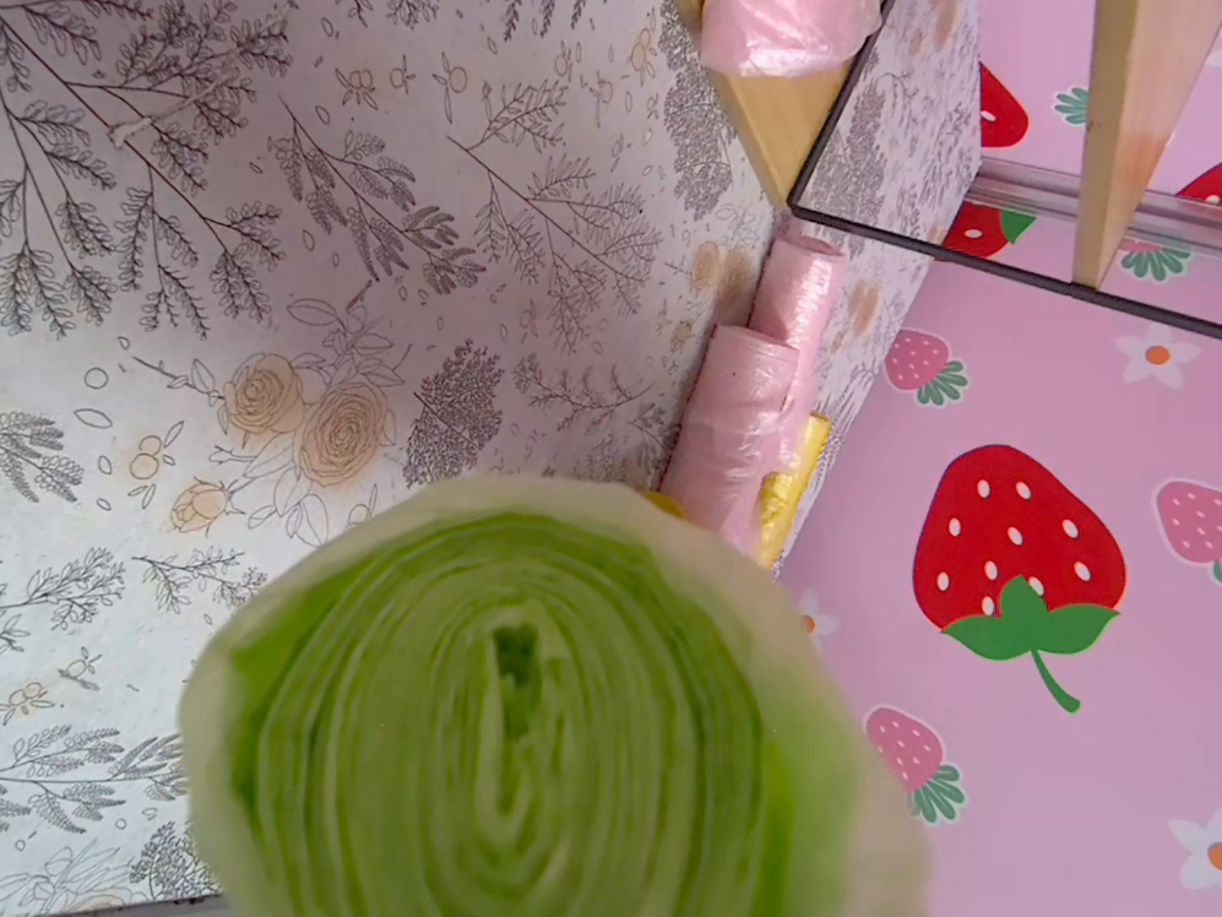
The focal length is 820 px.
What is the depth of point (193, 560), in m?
0.270
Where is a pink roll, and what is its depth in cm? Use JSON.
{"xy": [728, 446], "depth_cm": 47.8}
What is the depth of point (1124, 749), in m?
0.653
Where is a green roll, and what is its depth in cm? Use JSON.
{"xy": [557, 835], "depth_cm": 7.0}
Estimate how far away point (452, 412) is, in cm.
34.3
